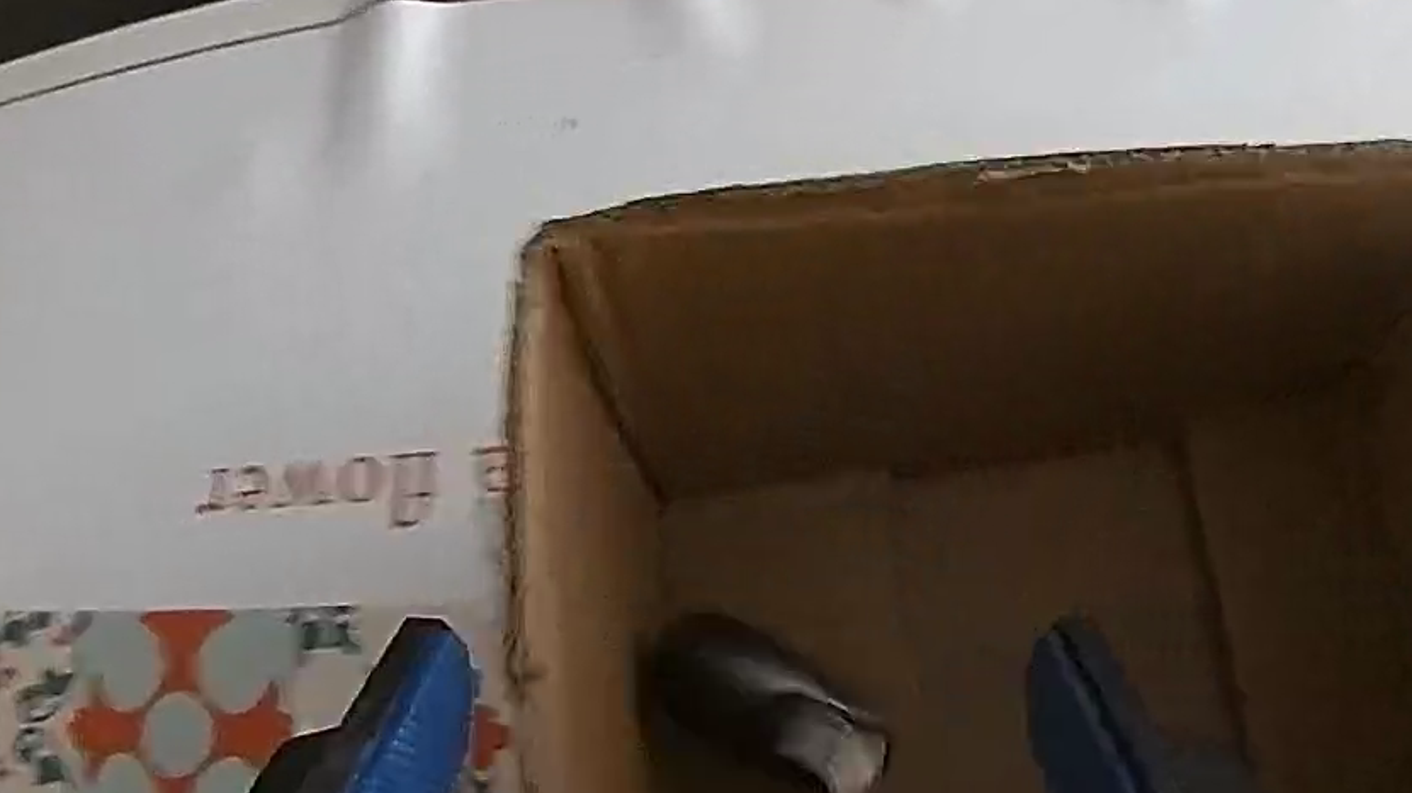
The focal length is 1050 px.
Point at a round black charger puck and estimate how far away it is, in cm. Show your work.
Pixel: (770, 717)
Edges: (741, 761), (796, 650)
Size in the image = √((796 - 741)² + (761 - 650)²) = 124 px
Real size ≈ 2.8 cm
Depth = focal length × real size / size in the image = 1050 × 2.8 / 124 = 23.7 cm
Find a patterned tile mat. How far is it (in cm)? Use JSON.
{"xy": [184, 714], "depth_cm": 29.8}
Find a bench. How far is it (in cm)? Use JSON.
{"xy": [82, 306], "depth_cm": 37.4}
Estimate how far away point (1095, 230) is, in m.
0.198
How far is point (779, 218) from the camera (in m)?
0.188
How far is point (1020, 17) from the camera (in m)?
0.406
